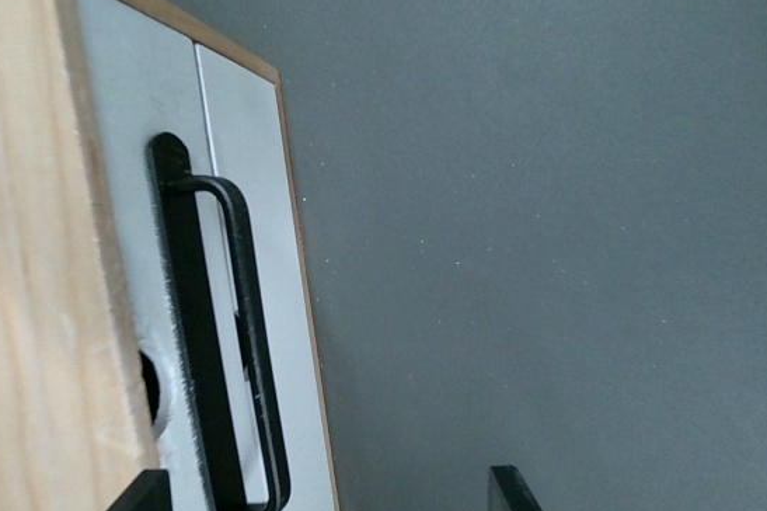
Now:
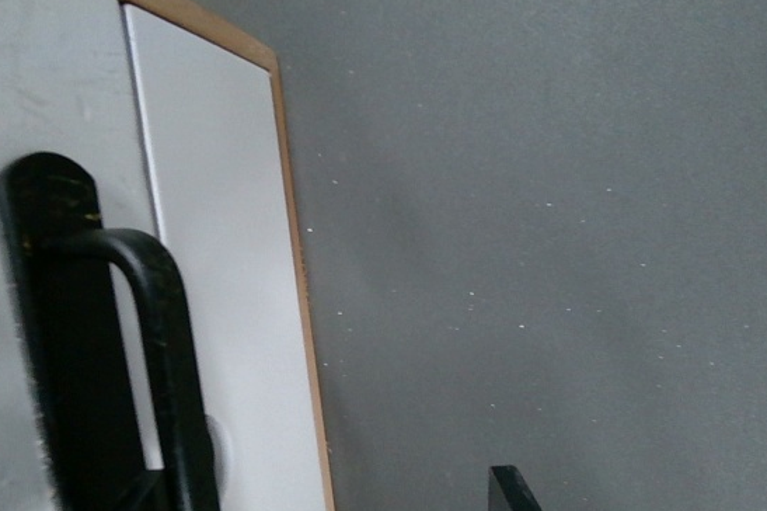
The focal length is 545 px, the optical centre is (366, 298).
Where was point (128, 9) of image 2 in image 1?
[197, 46]
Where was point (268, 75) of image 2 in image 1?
[274, 86]
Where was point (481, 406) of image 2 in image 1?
[432, 324]
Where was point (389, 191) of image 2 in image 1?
[362, 170]
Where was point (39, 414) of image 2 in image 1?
[167, 280]
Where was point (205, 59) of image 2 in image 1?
[237, 76]
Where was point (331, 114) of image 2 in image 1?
[320, 114]
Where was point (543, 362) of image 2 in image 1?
[474, 289]
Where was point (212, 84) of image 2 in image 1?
[241, 93]
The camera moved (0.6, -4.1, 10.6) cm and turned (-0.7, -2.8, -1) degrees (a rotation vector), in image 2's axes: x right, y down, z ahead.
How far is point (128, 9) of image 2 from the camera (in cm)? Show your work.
In image 1: (197, 46)
Lens distortion: small
Without the rotation = (197, 46) rotated by (0.7, 2.8, 1) degrees = (229, 39)
Shift in x = 229 - 128 = 101 px
Pixels from centre = 229 - 366 = -137 px
Depth = (focal length * move right - pixels from centre * move ahead) / shift = (545 * 0.6 - (-137) * 10.6) / 101 = (327 - (-1452.2)) / 101 = 1779.2 / 101 = 17.6 cm
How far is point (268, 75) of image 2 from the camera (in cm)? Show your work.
In image 1: (274, 86)
Lens distortion: small
Without the rotation = (274, 86) rotated by (0.7, 2.8, 1) degrees = (305, 78)
Shift in x = 305 - 268 = 37 px
Pixels from centre = 305 - 366 = -61 px
Depth = (focal length * move right - pixels from centre * move ahead) / shift = (545 * 0.6 - (-61) * 10.6) / 37 = (327 - (-646.6)) / 37 = 973.6 / 37 = 26.3 cm
